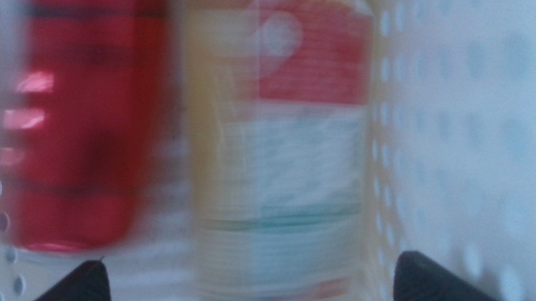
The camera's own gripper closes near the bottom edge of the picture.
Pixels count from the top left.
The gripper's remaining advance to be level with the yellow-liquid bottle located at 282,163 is 8 cm.
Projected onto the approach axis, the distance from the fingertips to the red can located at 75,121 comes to 8 cm.
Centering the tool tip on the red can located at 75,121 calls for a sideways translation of 7 cm left.
